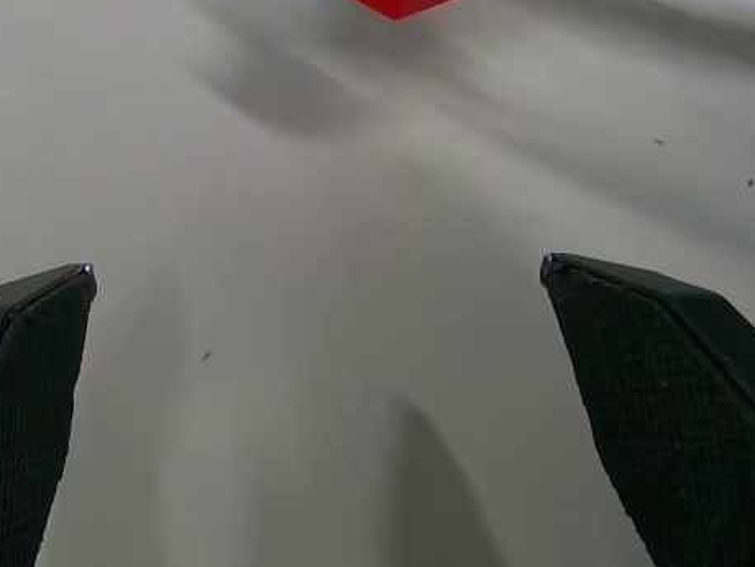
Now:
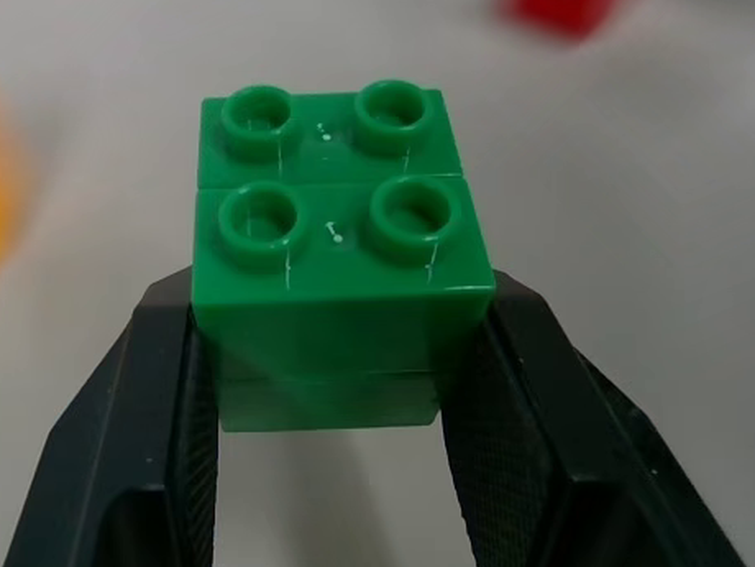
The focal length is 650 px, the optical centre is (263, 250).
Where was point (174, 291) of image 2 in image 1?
on the gripper
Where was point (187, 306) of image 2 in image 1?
on the gripper
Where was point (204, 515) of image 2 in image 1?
on the gripper
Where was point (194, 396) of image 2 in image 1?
on the gripper
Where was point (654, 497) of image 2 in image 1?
on the gripper
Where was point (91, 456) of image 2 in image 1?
on the gripper
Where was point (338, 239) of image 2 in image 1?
out of view
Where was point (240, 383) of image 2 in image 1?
on the gripper
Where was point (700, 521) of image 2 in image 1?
on the gripper
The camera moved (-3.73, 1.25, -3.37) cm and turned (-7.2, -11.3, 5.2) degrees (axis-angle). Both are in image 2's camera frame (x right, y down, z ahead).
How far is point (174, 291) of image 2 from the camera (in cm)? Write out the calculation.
Same point in image 1: it moves with the camera, so can't triangulate
Depth ≈ 8.1 cm
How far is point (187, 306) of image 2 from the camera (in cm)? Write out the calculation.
Same point in image 1: it moves with the camera, so can't triangulate
Depth ≈ 7.7 cm
